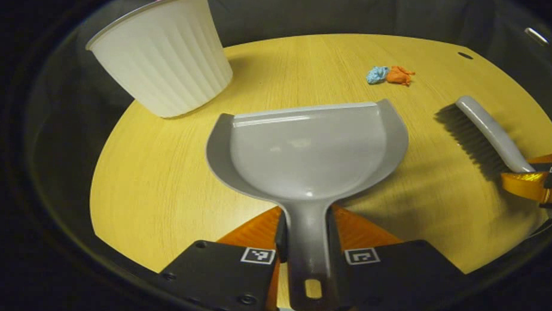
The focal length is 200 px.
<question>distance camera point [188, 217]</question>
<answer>170 mm</answer>
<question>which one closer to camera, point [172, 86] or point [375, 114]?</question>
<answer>point [375, 114]</answer>
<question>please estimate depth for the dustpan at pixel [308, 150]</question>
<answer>181 mm</answer>
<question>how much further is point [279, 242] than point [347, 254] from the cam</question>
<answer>23 mm</answer>
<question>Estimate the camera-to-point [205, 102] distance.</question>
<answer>265 mm</answer>
